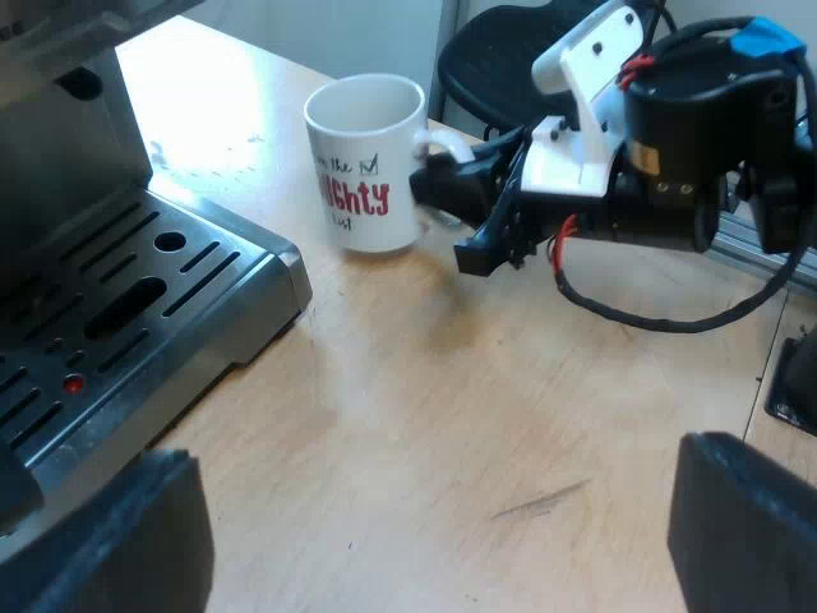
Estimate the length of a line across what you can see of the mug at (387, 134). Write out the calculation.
Actual span ≈ 11.8 cm
Edges: (376, 74), (409, 243)
Span in the image = √((409 − 376)² + (243 − 74)²) = 172 px
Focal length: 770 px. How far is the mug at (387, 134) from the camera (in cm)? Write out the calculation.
Distance from the camera = focal length × actual span / span in the image = 770 × 11.8 / 172 = 52.8 cm
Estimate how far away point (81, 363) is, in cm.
40.9
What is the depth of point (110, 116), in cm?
46.7
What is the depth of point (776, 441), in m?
0.499
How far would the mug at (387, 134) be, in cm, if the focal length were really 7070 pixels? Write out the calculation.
Distance from the camera = focal length × actual span / span in the image = 7070 × 11.8 / 172 = 485.0 cm
